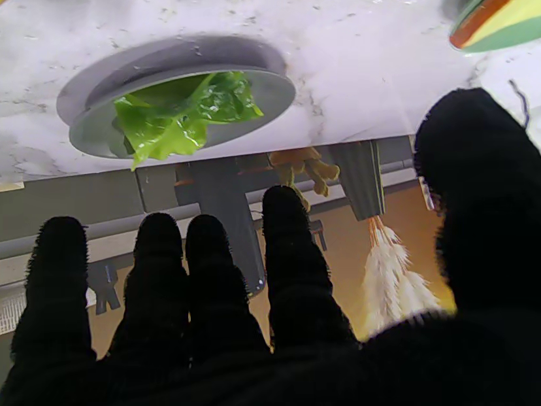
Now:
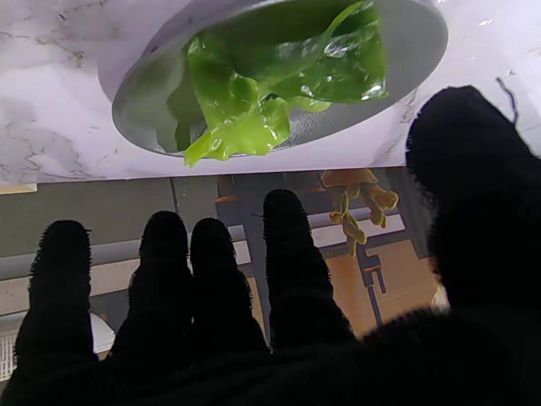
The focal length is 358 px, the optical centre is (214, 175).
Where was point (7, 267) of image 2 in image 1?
[7, 248]
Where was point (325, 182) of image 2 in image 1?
[272, 161]
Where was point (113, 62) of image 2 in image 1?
[66, 107]
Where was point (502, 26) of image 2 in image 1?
[347, 58]
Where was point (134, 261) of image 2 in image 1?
[109, 237]
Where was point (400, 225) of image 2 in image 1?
[341, 193]
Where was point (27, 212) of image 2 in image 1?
[18, 204]
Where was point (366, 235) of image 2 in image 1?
[310, 203]
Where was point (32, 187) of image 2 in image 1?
[20, 185]
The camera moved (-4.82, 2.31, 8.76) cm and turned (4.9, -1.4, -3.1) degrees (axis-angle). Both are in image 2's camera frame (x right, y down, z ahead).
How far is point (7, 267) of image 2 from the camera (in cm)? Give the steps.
Same point in image 1: (7, 248)
Lens distortion: small
Corrected for the turn = (7, 248) rotated by (-4.9, 1.4, 3.1) degrees = (10, 268)
Disparity in x = 10 − 7 = 3 px, too small to triangulate
Depth ≈ 31.7 cm
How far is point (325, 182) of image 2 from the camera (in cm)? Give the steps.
Same point in image 1: (272, 161)
Lens distortion: small
Corrected for the turn = (272, 161) rotated by (-4.9, 1.4, 3.1) degrees = (281, 195)
Disparity in x = 281 − 325 = -44 px
Pixels from centre = 281 − 214 = 67 px
Depth = (focal length × move right − pixels from centre × move ahead) ÷ disparity = (358 × (-4.82) − 67 × 8.76) ÷ (-44) = (-1725.56 − 586.92) ÷ (-44) = -2312.48 ÷ (-44) = 52.6 cm
